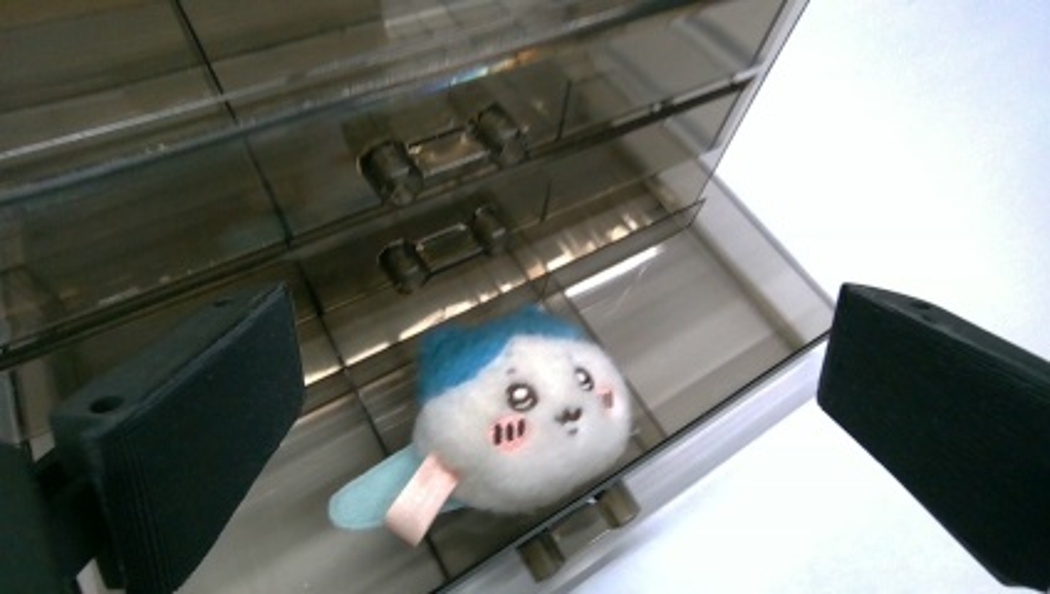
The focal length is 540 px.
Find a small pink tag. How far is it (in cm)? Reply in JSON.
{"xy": [422, 501], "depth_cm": 12.7}
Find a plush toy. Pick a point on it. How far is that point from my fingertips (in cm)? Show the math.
Where the fingertips would meet: at (574, 328), depth ≈ 11.2 cm
Plush toy: at (523, 421), depth ≈ 13.3 cm
Forward = object depth − fingertip depth = 13.3 − 11.2 = 2.1 cm
Right of the fingertips ≈ -1.0 cm
Down from the fingertips ≈ 2.4 cm
Distance = √(forward² + right² + down²) = √(2.1² + (-1.0)² + 2.4²) = 3.3 cm
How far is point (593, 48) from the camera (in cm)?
12.2
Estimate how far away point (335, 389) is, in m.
0.170
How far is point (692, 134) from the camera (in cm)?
17.6
